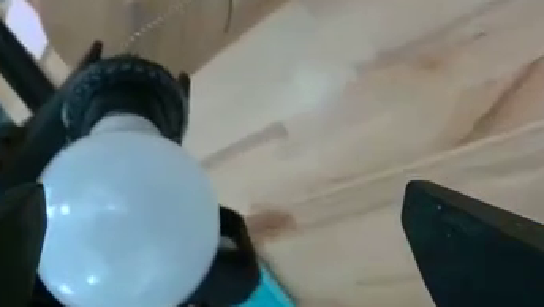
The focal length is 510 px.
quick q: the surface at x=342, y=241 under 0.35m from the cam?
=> no
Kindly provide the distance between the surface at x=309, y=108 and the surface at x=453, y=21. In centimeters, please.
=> approximately 16.1cm
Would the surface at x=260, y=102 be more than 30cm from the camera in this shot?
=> yes
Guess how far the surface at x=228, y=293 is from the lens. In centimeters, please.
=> approximately 26.7cm
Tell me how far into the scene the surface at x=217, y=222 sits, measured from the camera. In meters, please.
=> approximately 0.159m
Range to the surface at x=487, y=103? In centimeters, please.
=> approximately 42.9cm
